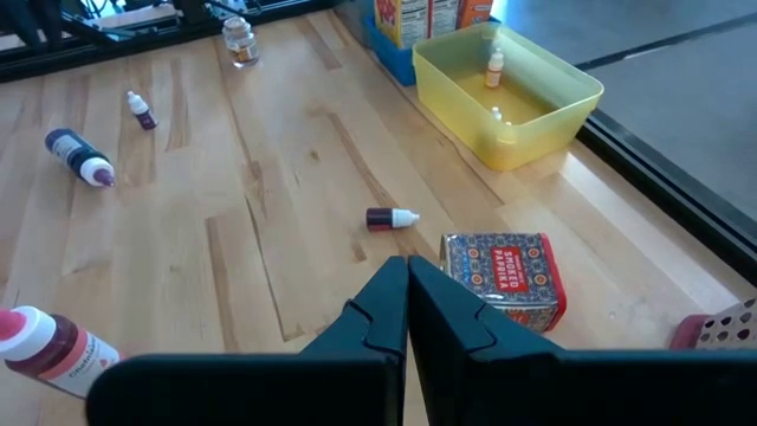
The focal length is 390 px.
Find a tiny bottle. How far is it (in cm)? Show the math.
Pixel: (390, 218)
Endpoints: (366, 219), (419, 219)
Apparent span = 419 - 366 = 53 px
Actual span ≈ 4.9 cm
Depth = focal length × actual span / apparent span = 390 × 4.9 / 53 = 36.1 cm
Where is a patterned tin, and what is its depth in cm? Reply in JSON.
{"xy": [503, 275], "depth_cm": 27.6}
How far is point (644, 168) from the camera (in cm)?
37.6
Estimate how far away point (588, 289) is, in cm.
31.3
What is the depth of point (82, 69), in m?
0.596
